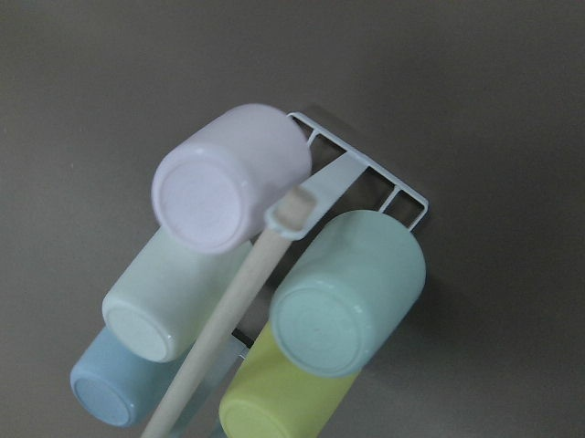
- nearer the camera, the point at (x=276, y=74) or the point at (x=427, y=359): The point at (x=276, y=74)
- the point at (x=404, y=73) depth estimate: 29.9 centimetres
- closest between the point at (x=120, y=229) and the point at (x=495, y=19): The point at (x=495, y=19)
- the point at (x=15, y=117) observed depth: 44.7 centimetres
